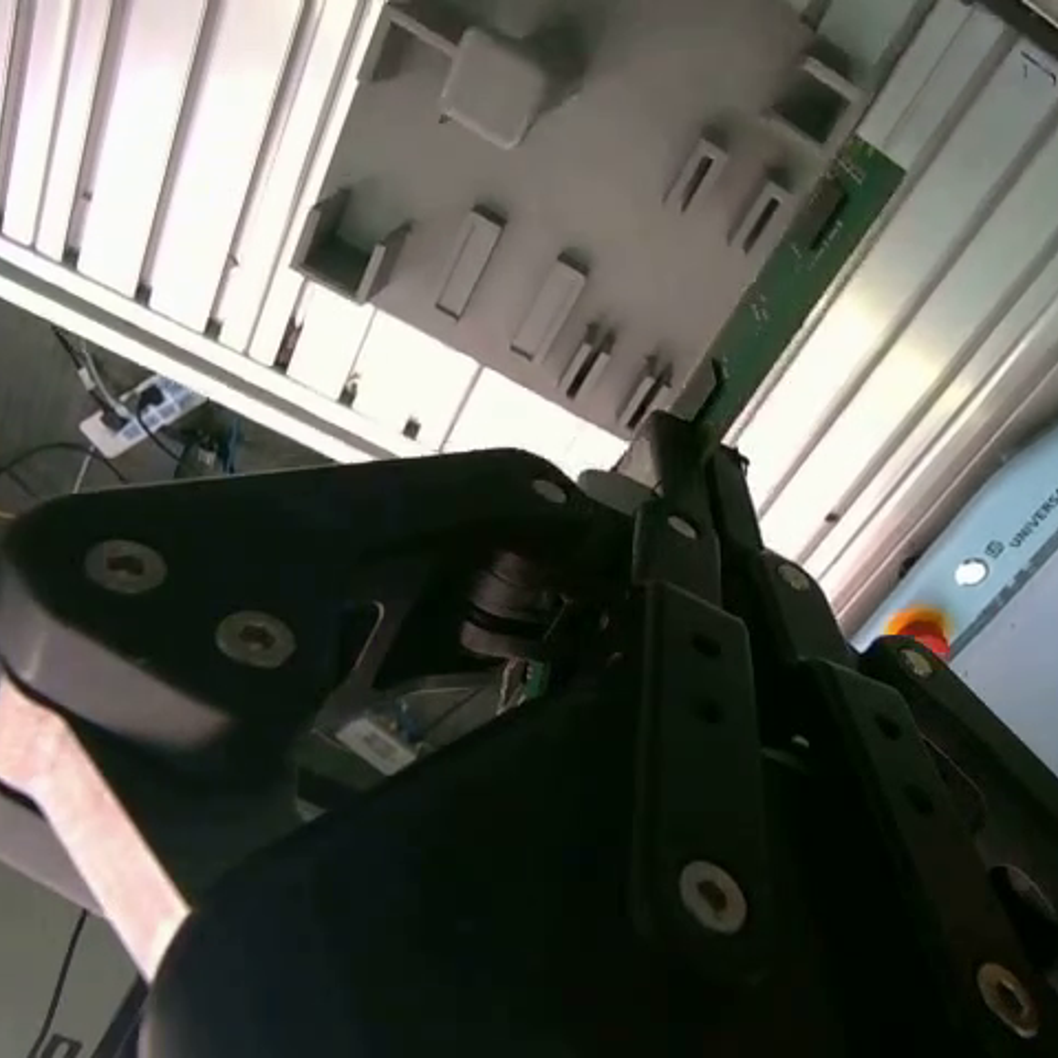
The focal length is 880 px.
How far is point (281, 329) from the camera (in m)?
0.47
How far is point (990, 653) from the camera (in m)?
0.51
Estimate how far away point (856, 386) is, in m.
0.47
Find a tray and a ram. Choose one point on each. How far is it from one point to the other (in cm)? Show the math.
Tray: pixel (567, 131), depth ≈ 40.7 cm
Ram: pixel (799, 278), depth ≈ 16.8 cm
Gap across the image ≈ 14.9 cm
Depth gap = 40.7 − 16.8 = 23.9 cm
Total distance = √(gap across the image² + depth gap²) = √(14.9² + 23.9²) = 28.2 cm
